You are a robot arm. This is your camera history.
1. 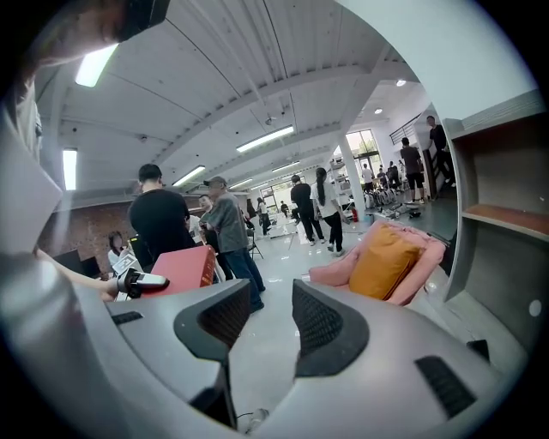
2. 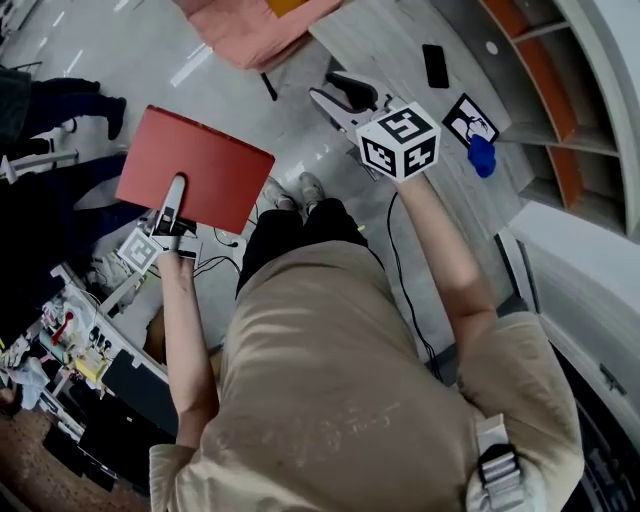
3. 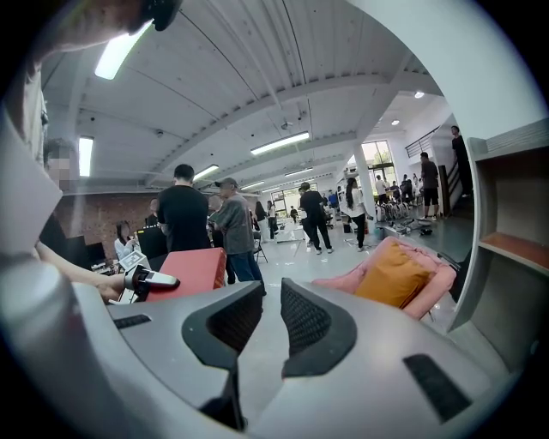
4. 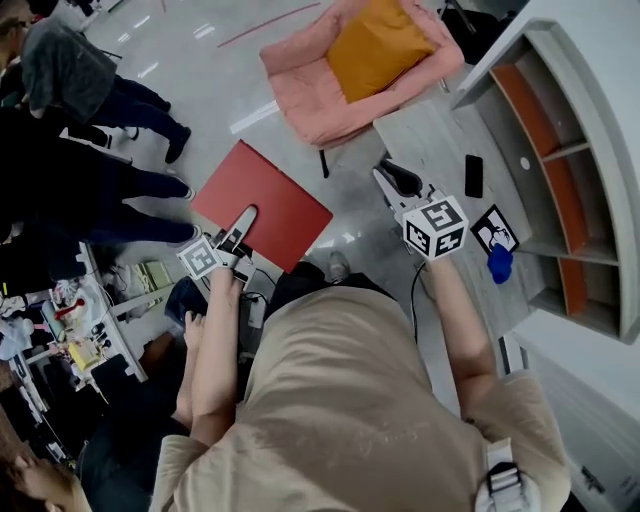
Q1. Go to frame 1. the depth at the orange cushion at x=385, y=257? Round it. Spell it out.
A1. Fifty-three centimetres.

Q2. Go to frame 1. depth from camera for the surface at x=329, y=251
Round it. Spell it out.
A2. Two hundred forty-six centimetres.

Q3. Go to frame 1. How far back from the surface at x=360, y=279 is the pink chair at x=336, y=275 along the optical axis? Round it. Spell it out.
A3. Twenty-three centimetres.

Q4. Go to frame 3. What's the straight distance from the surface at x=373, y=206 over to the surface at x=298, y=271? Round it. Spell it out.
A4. Two hundred ninety centimetres.

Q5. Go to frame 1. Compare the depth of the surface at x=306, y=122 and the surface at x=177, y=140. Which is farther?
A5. The surface at x=306, y=122.

